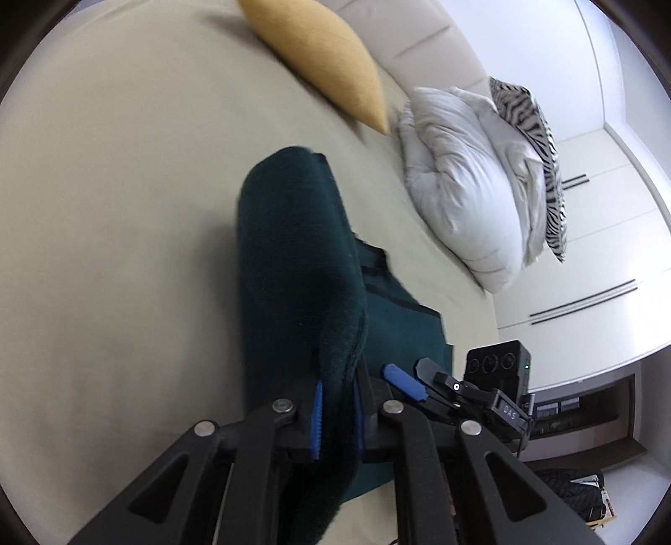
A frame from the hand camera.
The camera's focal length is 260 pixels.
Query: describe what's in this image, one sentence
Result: A wrist or hand-held camera view of a gripper holding up a dark green piece of fabric over a bed with a beige sheet, with pillows, a white duvet and white cabinets in the background.
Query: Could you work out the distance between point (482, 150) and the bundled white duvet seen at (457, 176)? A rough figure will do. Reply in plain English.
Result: approx 123 millimetres
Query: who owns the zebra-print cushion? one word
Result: Unknown
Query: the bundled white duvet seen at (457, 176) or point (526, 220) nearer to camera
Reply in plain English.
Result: The bundled white duvet seen at (457, 176), I think.
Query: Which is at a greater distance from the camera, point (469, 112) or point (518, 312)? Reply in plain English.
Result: Point (518, 312).
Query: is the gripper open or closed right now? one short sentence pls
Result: The gripper looks closed, or nearly so, with dark fabric pinched between its jaws.
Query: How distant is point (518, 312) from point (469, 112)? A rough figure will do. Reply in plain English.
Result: Close to 1540 millimetres.
